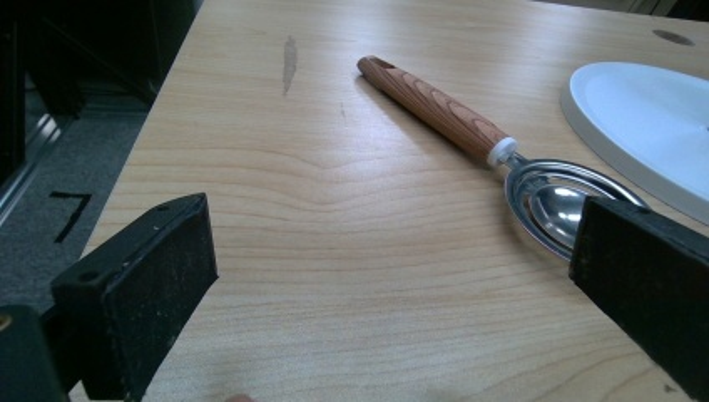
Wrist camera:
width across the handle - 1.8 centimetres
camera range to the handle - 19.8 centimetres
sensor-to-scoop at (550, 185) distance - 17.9 centimetres
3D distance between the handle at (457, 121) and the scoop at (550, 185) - 5.8 centimetres
